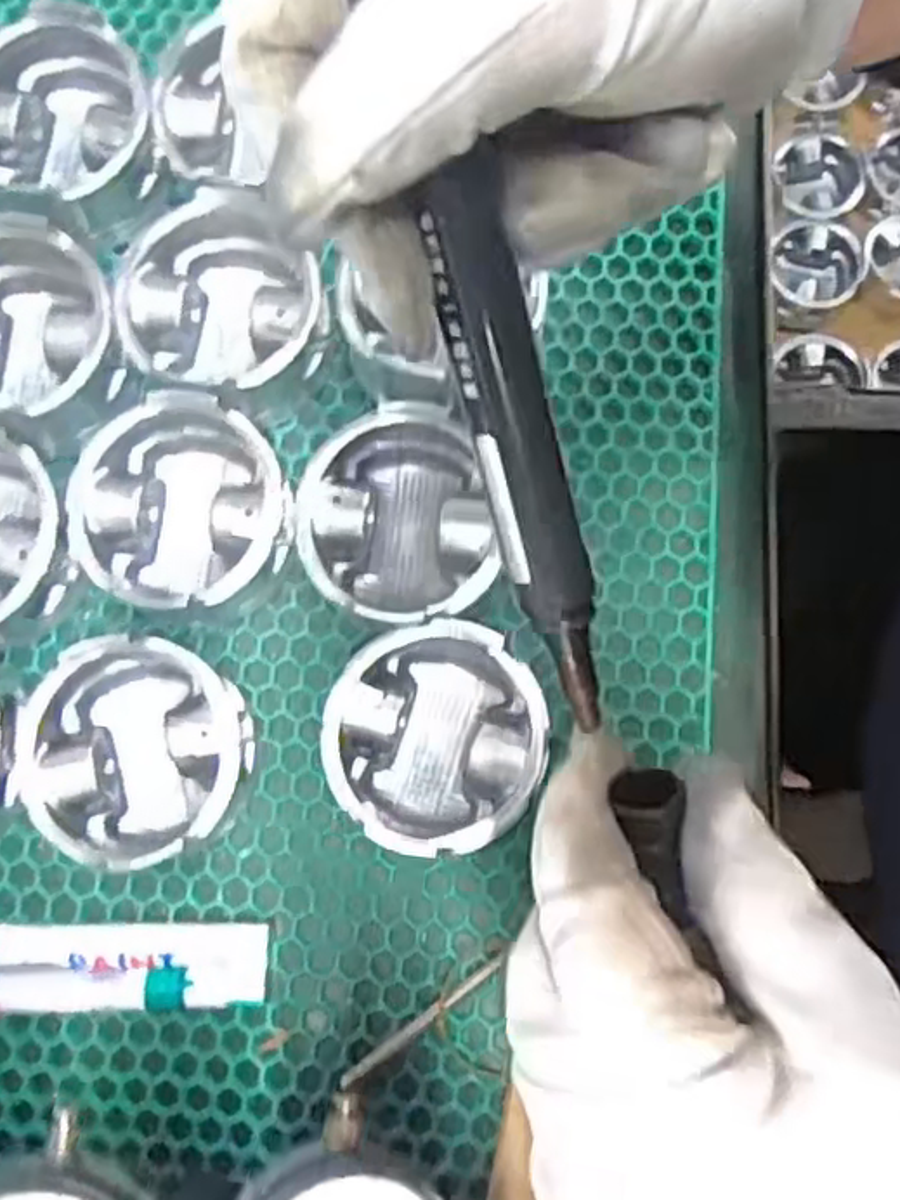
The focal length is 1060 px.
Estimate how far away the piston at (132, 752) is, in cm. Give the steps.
Edge pixels: (14, 752), (254, 752)
Physical span: about 8.8 cm
Span in pixels = 254 - 14 = 240 px
Distance = focal length * physical span / span in pixels = 1060 * 8.8 / 240 = 38.9 cm
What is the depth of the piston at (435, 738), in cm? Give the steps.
Edge pixels: (435, 619), (435, 859)
Physical span: about 8.8 cm
Span in pixels = 859 - 619 = 240 px
Distance = focal length * physical span / span in pixels = 1060 * 8.8 / 240 = 38.9 cm
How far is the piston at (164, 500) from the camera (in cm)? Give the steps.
Edge pixels: (64, 500), (290, 500)
Physical span: about 8.6 cm
Span in pixels = 290 - 64 = 226 px
Distance = focal length * physical span / span in pixels = 1060 * 8.6 / 226 = 40.3 cm
